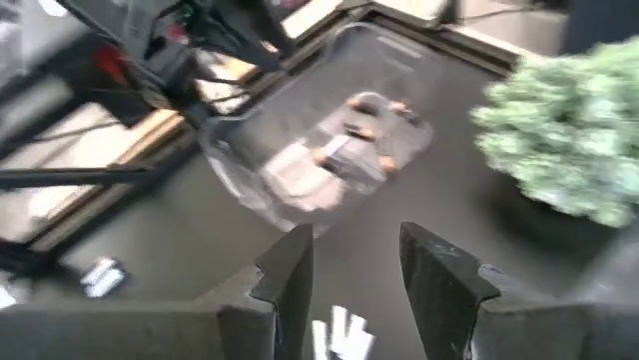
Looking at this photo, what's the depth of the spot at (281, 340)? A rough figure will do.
0.06 m
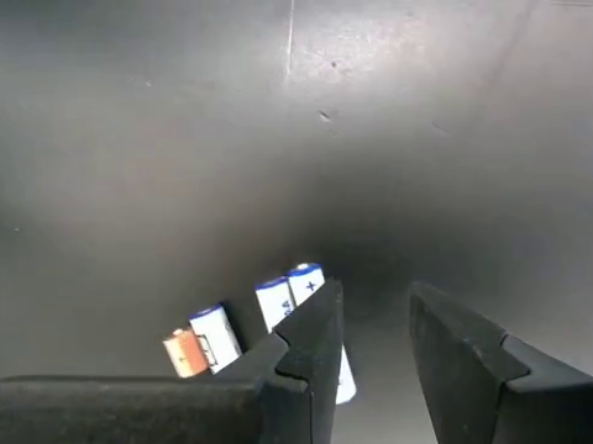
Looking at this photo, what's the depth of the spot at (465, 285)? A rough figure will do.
0.12 m
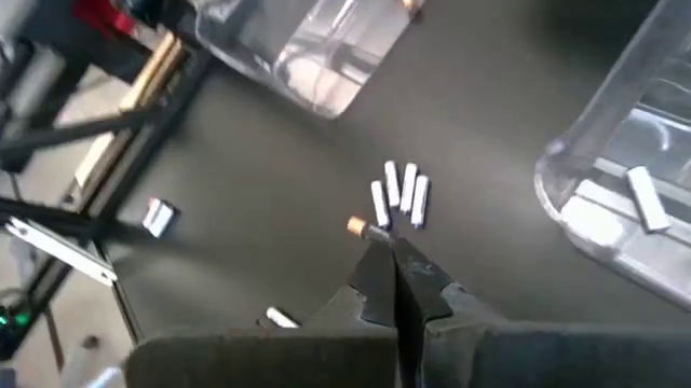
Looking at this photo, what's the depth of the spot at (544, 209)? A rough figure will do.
0.26 m
